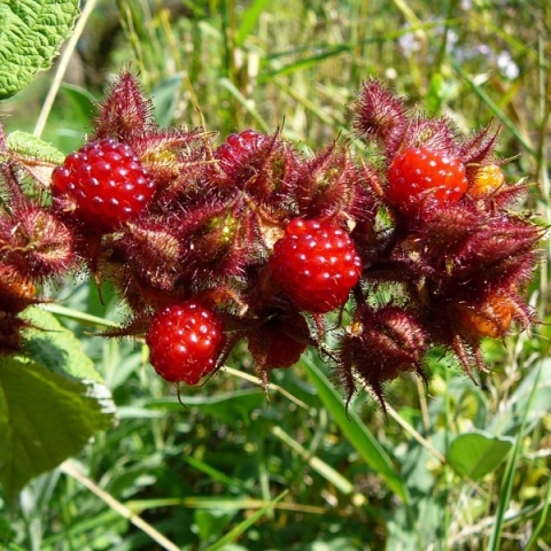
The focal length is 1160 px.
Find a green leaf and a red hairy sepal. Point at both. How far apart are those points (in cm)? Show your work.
Green leaf: pixel (357, 432), depth ≈ 20.4 cm
Red hairy sepal: pixel (380, 349), depth ≈ 14.6 cm
Difference across the image ≈ 1.8 cm
Depth difference = 20.4 − 14.6 = 5.8 cm
Total distance = √(difference across the image² + depth difference²) = √(1.8² + 5.8²) = 6.1 cm
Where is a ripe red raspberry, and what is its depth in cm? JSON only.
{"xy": [103, 184], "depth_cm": 14.5}
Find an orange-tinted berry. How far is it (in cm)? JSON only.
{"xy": [487, 180], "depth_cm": 15.2}
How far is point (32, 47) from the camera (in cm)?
16.5
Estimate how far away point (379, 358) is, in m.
0.148
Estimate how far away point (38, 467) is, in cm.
19.4
